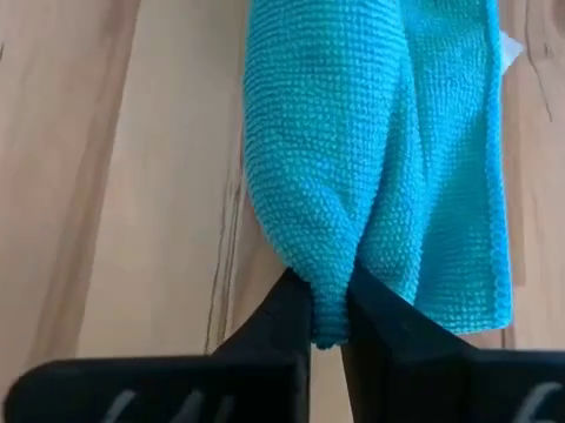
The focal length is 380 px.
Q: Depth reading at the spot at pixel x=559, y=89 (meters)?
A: 0.141 m.
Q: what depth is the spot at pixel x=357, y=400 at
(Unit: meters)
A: 0.077 m.
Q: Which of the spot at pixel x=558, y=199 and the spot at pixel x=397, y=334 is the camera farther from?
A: The spot at pixel x=558, y=199.
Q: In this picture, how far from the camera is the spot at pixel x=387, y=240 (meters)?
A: 0.108 m.
